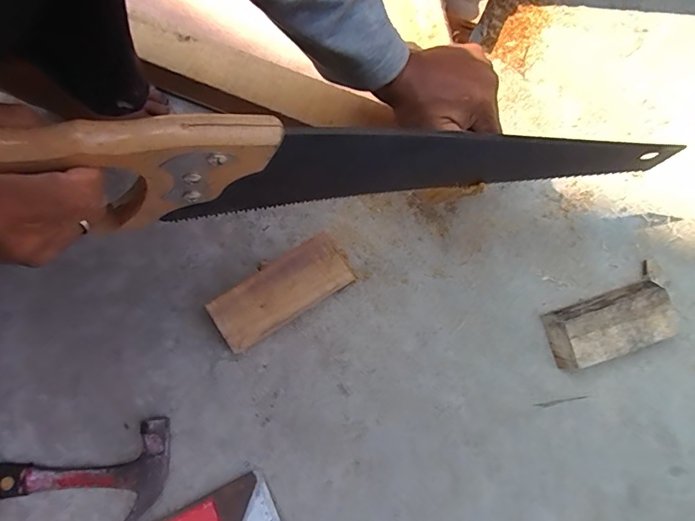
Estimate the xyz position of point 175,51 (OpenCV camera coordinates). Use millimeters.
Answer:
(-192, -233, 488)

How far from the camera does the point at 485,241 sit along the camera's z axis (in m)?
0.486

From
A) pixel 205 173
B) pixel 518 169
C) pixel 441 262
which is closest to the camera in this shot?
pixel 205 173

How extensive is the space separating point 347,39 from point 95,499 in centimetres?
46.2

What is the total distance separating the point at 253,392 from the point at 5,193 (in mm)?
282

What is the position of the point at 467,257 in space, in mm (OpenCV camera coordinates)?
(129, -3, 479)

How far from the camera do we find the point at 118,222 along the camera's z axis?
1.037 feet

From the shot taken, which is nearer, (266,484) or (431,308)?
(266,484)

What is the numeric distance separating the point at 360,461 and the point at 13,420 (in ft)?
1.103

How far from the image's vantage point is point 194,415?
429mm

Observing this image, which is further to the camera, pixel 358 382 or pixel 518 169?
pixel 358 382

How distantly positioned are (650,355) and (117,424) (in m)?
0.540

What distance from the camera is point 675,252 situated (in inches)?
19.23

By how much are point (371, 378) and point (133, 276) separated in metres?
0.273

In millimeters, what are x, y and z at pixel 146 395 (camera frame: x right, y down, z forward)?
(-199, 134, 432)

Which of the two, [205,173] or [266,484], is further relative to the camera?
[266,484]

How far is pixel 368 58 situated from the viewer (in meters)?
0.354

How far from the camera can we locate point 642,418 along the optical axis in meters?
0.446

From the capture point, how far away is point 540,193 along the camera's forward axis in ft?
1.650

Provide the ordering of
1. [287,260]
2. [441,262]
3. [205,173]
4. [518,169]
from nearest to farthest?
[205,173], [518,169], [287,260], [441,262]

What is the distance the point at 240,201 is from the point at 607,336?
36.1 cm

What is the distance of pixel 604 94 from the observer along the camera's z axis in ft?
1.779

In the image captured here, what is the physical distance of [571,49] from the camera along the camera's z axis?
56.3 cm
